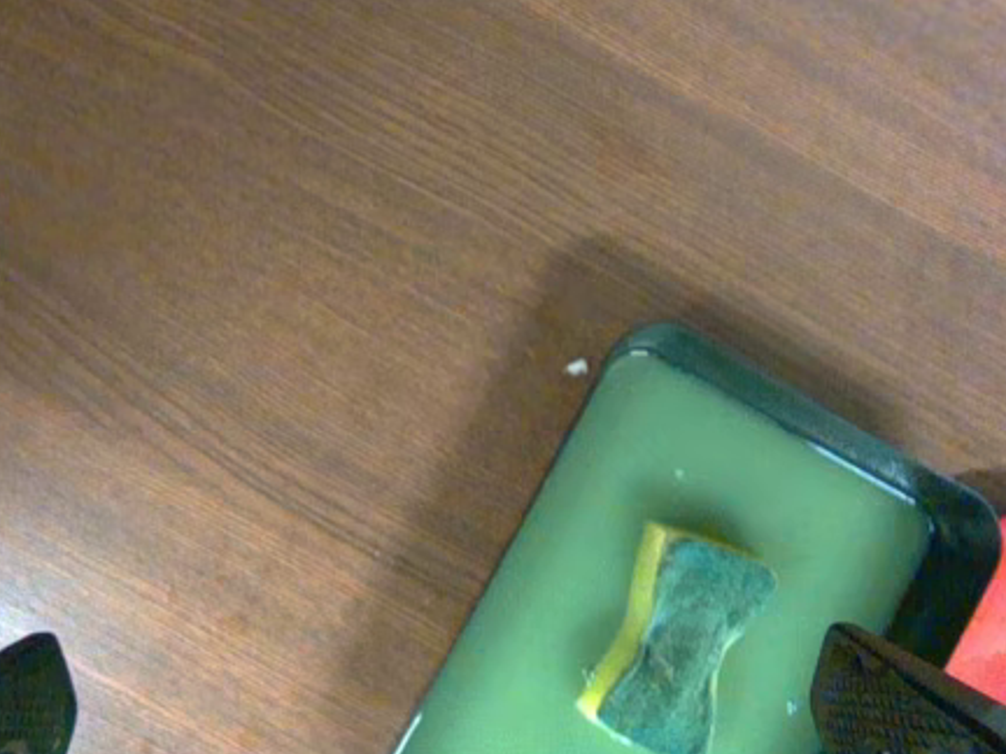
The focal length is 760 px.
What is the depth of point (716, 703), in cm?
34.6
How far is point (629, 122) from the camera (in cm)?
36.7
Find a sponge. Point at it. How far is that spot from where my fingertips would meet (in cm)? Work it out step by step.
Where the fingertips would meet: pixel (441, 671), depth ≈ 9.5 cm
Sponge: pixel (704, 587), depth ≈ 32.6 cm
Ahead = object depth − fingertip depth = 32.6 − 9.5 = 23.1 cm
Right of the fingertips ≈ 11.1 cm
Down from the fingertips ≈ 4.6 cm
Straight-line distance = √(ahead² + right² + down²) = √(23.1² + 11.1² + 4.6²) = 26.0 cm
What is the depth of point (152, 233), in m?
0.36
